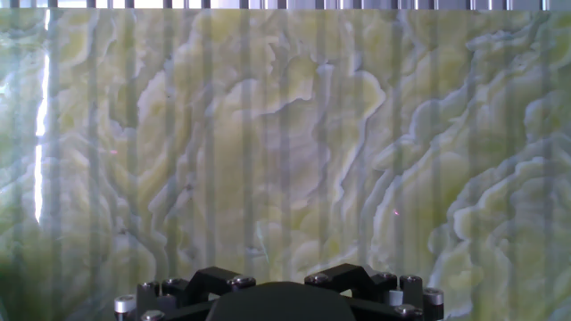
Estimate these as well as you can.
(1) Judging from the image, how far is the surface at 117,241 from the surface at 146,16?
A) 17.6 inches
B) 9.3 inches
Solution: B) 9.3 inches
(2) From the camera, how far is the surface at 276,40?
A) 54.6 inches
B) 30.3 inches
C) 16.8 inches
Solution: C) 16.8 inches
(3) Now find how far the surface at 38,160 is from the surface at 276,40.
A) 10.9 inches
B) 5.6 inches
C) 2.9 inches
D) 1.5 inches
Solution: A) 10.9 inches
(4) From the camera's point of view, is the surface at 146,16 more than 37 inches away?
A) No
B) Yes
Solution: A) No
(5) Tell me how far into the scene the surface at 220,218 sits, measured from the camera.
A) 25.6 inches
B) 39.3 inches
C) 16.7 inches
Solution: C) 16.7 inches
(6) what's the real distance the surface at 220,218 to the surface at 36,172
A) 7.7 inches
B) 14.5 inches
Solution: A) 7.7 inches
